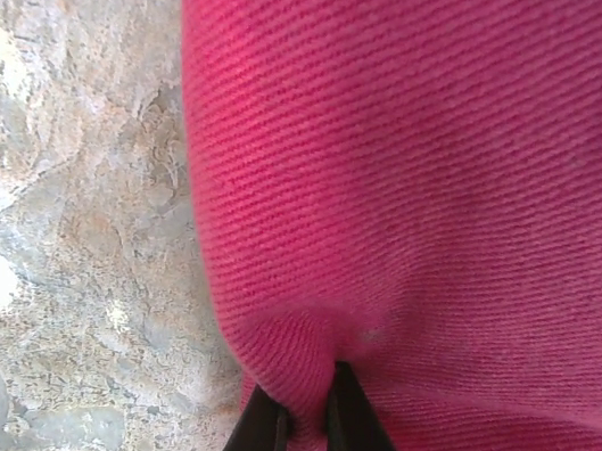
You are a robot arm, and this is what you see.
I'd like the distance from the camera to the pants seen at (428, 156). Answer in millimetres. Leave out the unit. 72
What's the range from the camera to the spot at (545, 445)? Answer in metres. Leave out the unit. 0.098
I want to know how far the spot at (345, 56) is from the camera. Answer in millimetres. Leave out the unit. 65
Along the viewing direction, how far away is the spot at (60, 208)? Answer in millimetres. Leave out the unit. 82
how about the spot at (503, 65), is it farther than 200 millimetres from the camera No
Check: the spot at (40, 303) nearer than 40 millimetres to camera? No
